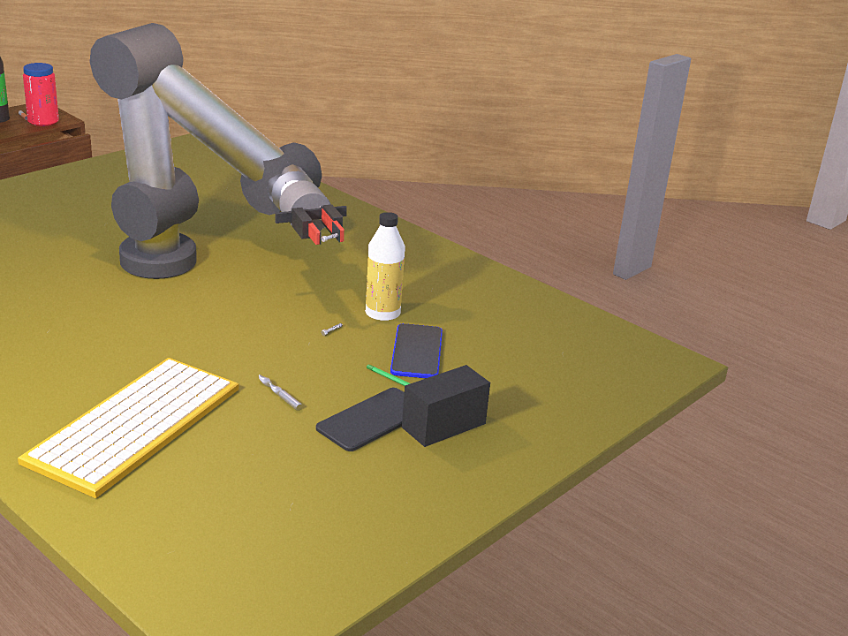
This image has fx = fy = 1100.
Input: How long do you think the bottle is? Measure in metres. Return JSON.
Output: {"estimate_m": 0.2}
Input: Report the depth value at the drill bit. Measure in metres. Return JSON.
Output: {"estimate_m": 1.6}
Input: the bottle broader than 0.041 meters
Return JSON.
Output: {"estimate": true}
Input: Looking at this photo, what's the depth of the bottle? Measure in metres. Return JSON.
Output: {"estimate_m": 1.8}
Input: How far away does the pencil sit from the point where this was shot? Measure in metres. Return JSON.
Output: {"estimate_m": 1.7}
